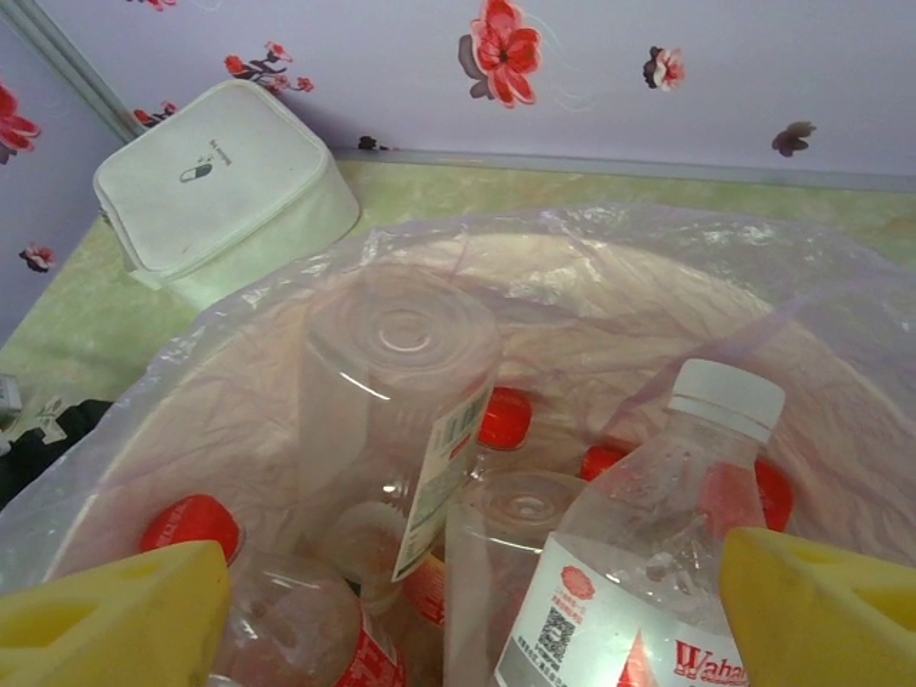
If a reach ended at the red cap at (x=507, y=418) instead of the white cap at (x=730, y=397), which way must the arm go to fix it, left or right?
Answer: Right.
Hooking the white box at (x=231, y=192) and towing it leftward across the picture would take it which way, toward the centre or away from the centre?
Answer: Away from the centre.
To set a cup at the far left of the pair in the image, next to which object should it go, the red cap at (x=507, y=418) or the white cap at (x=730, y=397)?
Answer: The red cap.
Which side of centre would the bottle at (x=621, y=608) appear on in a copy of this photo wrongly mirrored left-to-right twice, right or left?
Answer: Right.
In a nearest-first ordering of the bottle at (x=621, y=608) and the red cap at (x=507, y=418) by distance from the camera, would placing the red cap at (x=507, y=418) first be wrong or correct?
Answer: Wrong.
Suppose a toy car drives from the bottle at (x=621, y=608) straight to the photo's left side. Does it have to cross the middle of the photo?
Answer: Yes.
